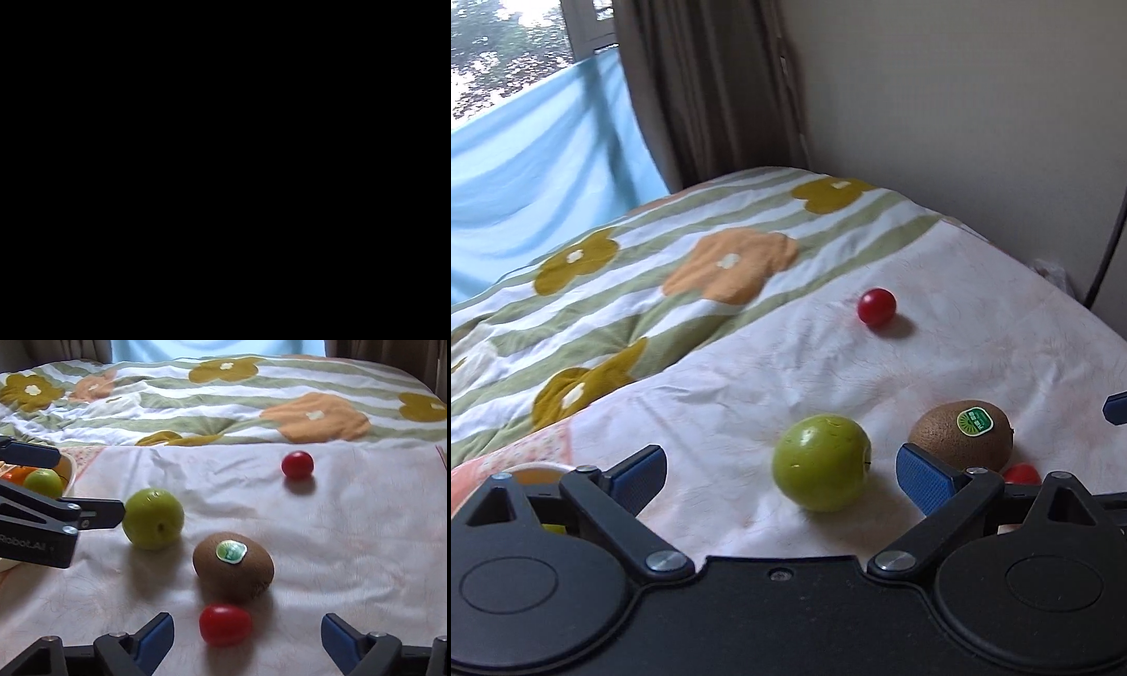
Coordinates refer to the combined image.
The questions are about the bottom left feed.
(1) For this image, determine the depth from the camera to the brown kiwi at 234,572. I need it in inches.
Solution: 8.2 in.
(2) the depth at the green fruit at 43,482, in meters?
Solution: 0.286 m.
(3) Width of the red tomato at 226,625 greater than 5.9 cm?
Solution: No.
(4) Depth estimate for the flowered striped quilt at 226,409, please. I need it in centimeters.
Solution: 81.6 cm.
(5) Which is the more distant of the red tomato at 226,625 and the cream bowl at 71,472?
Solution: The cream bowl.
